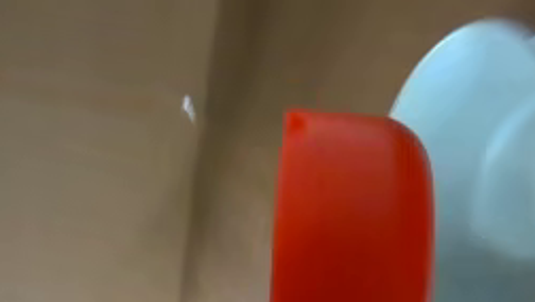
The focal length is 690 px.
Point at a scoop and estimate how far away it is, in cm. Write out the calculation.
Position in the image: (351, 290)
Opposite edges: (271, 282), (430, 298)
Size in the image = sqrt((430 - 271)^2 + (298 - 282)^2) = 160 px
Actual size ≈ 2.6 cm
Depth = focal length * actual size / size in the image = 690 * 2.6 / 160 = 11.2 cm
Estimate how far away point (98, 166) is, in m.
1.011
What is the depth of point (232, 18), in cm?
90.2
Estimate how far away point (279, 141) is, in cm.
68.4
